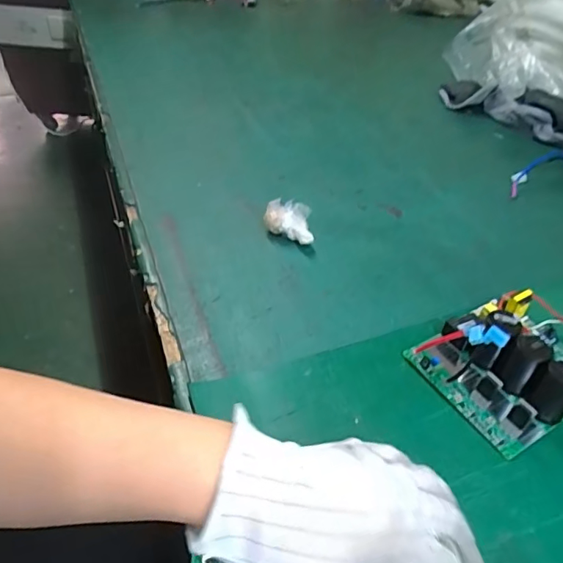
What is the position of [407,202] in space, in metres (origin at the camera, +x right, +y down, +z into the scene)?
(0.172, -0.108, 0.692)

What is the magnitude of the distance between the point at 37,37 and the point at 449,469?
2.488m

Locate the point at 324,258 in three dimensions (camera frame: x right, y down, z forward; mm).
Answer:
(49, -27, 586)

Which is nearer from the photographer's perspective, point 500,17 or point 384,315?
point 384,315

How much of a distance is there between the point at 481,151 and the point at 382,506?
2.444 feet

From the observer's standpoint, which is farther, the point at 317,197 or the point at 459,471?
the point at 317,197

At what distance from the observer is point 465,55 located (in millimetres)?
1145

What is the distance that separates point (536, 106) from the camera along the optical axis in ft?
2.813

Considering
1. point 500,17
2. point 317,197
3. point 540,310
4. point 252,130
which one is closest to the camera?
point 540,310

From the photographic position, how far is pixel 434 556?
24.6 centimetres

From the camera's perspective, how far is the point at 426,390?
0.444 meters

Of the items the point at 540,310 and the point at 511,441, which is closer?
the point at 511,441

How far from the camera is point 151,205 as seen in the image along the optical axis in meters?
0.655

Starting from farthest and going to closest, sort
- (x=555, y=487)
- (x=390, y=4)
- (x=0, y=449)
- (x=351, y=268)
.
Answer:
1. (x=390, y=4)
2. (x=351, y=268)
3. (x=555, y=487)
4. (x=0, y=449)

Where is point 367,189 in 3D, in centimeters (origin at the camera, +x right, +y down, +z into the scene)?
(12.3, -13.2, 72.6)

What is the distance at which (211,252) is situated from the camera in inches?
22.97

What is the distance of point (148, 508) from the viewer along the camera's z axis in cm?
24.1

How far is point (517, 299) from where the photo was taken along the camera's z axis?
48.6cm

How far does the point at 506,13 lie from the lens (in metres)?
1.099

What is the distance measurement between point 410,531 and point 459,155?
715 mm

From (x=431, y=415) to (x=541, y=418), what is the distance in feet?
0.280

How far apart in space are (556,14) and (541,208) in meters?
0.528

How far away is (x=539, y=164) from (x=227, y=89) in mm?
586
